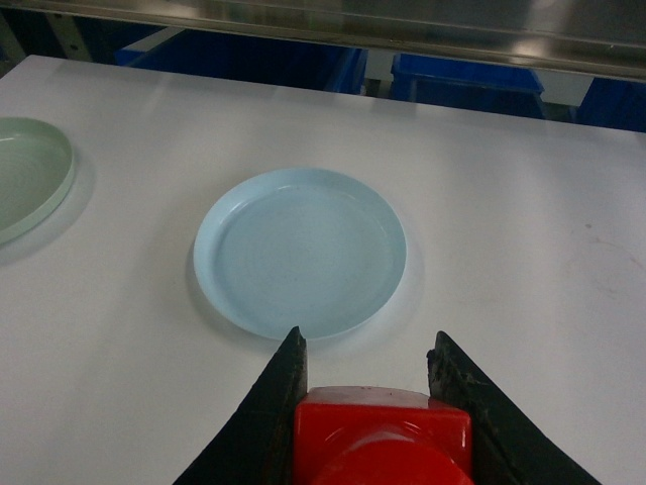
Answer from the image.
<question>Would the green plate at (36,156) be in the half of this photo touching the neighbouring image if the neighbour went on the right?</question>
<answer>no</answer>
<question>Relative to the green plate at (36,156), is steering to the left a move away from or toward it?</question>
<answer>toward</answer>
